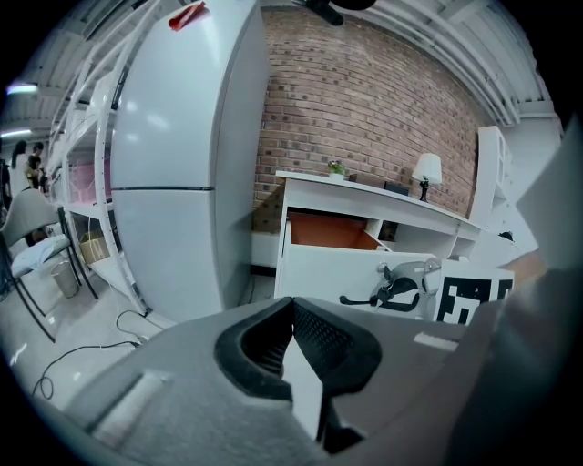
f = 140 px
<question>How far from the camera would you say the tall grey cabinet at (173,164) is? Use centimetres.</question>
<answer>About 29.1 centimetres</answer>
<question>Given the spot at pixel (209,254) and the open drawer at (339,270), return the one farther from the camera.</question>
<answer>The spot at pixel (209,254)</answer>
